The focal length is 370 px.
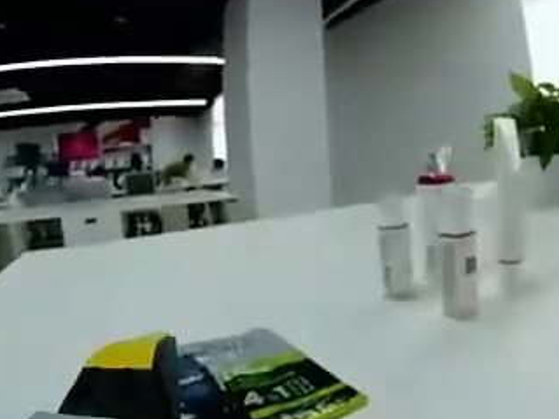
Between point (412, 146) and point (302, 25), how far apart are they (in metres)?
1.407

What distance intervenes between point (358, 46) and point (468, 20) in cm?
136.4

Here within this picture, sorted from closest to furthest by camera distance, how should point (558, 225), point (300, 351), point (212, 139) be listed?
point (300, 351) < point (558, 225) < point (212, 139)

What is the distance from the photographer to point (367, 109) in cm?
343.6

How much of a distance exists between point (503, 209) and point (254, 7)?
2852 mm

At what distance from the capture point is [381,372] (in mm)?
253

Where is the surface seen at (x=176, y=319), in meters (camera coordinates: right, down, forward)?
(-0.123, 0.125, 0.403)

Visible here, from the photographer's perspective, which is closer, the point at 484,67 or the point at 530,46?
the point at 530,46

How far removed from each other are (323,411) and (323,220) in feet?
2.640

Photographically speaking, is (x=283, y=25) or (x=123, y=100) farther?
(x=123, y=100)

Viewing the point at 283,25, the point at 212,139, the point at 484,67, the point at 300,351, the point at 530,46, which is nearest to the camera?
the point at 300,351

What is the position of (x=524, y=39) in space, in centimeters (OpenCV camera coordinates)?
(158.5, -113.1, 187.5)

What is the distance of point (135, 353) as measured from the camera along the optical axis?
0.329ft

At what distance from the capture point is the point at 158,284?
0.542m

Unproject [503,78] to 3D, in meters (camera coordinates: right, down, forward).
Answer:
(1.508, -0.898, 2.084)

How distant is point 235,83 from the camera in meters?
2.946

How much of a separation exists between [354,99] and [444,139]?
122.0cm

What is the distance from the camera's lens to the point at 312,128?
2.945 meters

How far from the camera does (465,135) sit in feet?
8.099

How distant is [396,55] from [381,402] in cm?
329.9

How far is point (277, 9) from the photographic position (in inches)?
107.62

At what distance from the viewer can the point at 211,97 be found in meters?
5.229

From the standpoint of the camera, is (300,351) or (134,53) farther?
(134,53)
